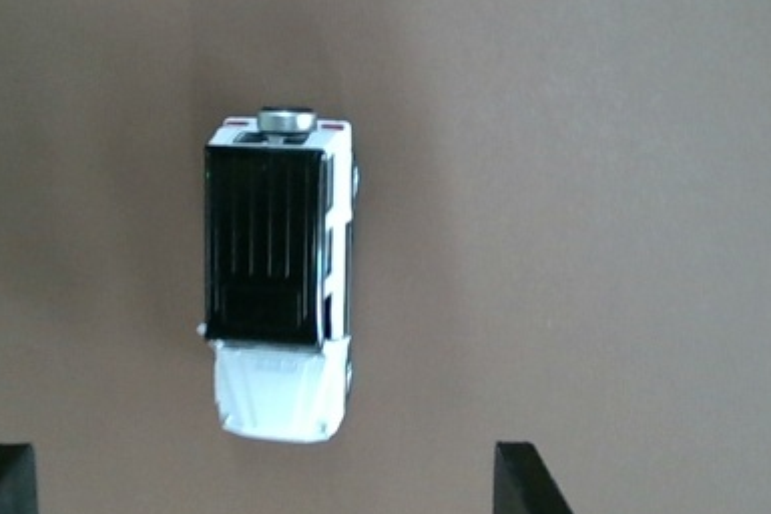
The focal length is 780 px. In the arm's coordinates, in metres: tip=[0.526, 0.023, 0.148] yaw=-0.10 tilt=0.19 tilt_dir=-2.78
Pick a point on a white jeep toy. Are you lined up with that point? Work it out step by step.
White jeep toy: at (278, 298)
Going straight down, the gripper lands at: (341, 281)
Error right in the image: about -0.020 m
Error up in the image: about -0.002 m
Image right, in the arm's axes = (cos(yaw), sin(yaw)) = (cos(-0.10), sin(-0.10)) = (0.995, -0.100)
Image up, in the arm's axes = (-sin(yaw), cos(yaw)) = (0.100, 0.995)
Move = error right * image right + error up * image up = -0.020 * (0.995, -0.100) + (-0.002) * (0.100, 0.995) = (-0.020, 0.000) m
Goal = tip + move = (0.526, 0.023) + (-0.020, 0.000) = (0.506, 0.023) m
Distance to move = sqrt((-0.020)^2 + 0.000^2) = 0.02000 m
Lined up (within 0.02 m)? 0.02000 >= 0.02, so no
